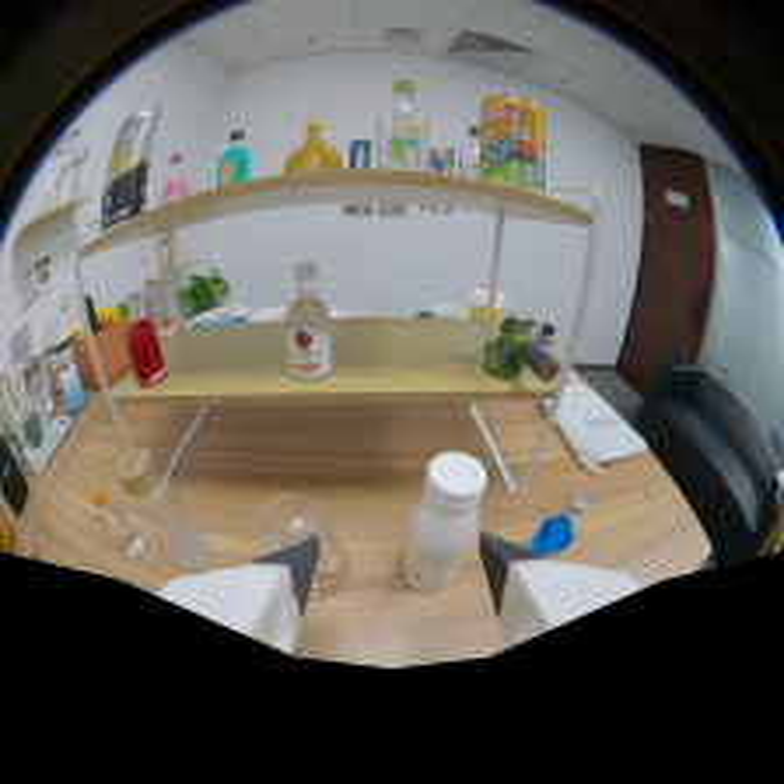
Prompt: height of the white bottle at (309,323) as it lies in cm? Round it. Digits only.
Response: 25

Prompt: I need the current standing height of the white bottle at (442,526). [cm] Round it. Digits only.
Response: 15

